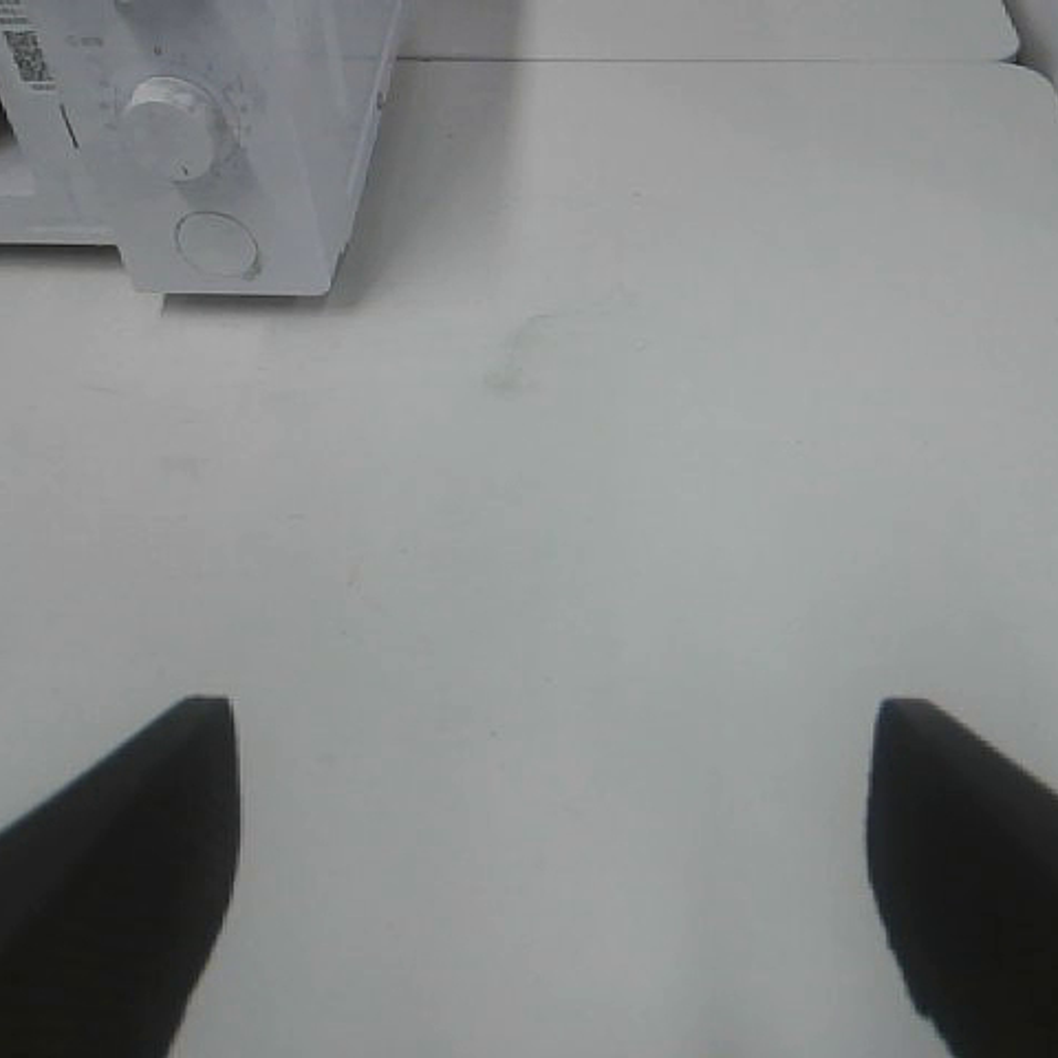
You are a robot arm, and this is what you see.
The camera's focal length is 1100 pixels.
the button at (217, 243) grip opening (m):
0.036
